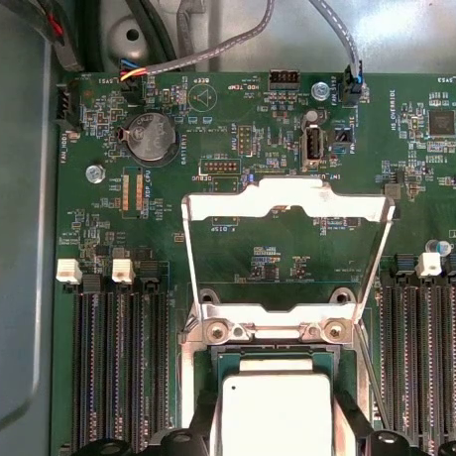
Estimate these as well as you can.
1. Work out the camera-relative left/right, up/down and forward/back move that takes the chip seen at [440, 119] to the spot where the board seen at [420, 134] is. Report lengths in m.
0.009m to the left; 0.006m down; 0.000m back
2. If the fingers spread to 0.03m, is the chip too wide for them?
nope
